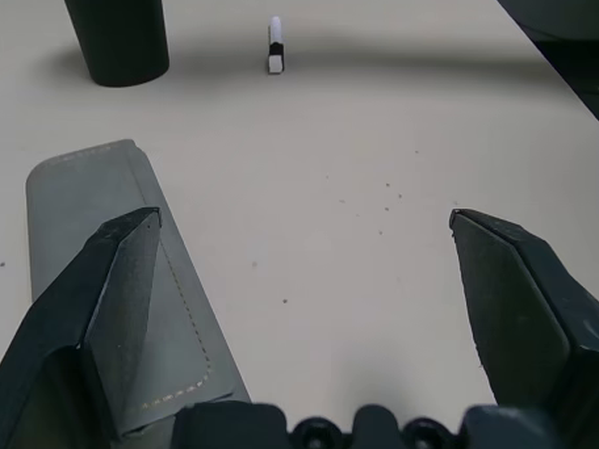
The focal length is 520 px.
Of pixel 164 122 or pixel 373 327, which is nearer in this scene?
pixel 373 327

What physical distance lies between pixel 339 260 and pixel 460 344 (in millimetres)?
58

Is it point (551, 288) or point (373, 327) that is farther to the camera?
point (373, 327)

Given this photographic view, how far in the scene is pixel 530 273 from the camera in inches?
3.70

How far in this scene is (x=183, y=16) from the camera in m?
0.487

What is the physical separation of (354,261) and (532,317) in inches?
5.04

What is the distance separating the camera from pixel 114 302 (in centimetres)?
9.4

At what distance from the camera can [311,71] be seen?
14.53 inches

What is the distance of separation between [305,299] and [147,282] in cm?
9.1

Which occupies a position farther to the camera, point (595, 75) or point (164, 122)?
point (595, 75)

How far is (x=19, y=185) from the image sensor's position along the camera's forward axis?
0.271 meters

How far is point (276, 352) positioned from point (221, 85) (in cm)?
23.0

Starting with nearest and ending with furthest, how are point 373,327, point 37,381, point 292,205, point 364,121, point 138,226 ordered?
point 37,381 → point 138,226 → point 373,327 → point 292,205 → point 364,121

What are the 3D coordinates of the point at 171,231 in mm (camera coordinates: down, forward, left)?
(2, 201, 50)

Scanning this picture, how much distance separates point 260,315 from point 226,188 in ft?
0.284

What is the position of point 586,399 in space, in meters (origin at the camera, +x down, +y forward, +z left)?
(0.026, 0.081, -0.043)

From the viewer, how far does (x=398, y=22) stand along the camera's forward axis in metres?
0.437

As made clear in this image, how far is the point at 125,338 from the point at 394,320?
116 millimetres

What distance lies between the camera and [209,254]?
0.224m

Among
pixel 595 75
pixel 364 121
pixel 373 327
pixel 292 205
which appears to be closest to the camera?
pixel 373 327

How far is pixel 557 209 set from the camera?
23.7 centimetres

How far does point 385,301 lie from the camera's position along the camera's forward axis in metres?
0.201

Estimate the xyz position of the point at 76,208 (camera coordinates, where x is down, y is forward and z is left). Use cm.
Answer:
(-0.7, 21.0, 9.3)
